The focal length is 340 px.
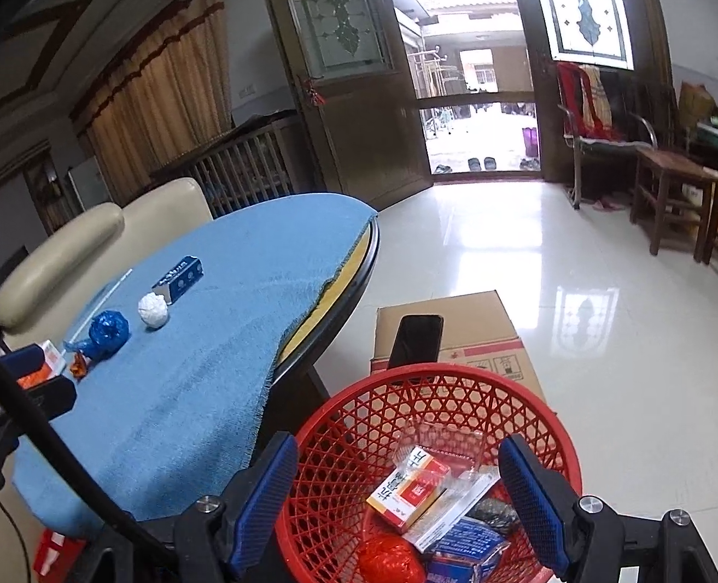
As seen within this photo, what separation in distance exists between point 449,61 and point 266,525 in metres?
2.973

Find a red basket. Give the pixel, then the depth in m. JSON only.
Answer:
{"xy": [346, 425], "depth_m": 0.307}

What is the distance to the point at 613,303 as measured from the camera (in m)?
1.022

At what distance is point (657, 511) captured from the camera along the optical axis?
0.410 meters

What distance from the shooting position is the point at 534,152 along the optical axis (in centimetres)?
256.7

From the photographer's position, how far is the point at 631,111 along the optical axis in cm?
149.1

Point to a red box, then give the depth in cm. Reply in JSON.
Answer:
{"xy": [409, 487], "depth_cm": 28.7}

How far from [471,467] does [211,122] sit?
3.451 m

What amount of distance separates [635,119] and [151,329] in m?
2.683

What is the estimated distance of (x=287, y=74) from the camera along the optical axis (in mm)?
1653

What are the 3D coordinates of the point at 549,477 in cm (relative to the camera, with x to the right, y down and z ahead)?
(5.3, 5.1, 7.2)

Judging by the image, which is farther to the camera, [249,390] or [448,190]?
[448,190]

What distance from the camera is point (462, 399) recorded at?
300mm

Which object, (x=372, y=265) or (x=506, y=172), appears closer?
(x=372, y=265)

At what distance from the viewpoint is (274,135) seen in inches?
79.76

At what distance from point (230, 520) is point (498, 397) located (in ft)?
0.877

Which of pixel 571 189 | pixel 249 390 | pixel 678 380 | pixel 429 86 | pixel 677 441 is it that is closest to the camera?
pixel 249 390

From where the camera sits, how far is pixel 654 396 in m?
0.658

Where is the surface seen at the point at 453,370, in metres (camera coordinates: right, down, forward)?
(0.087, 0.072, 0.297)
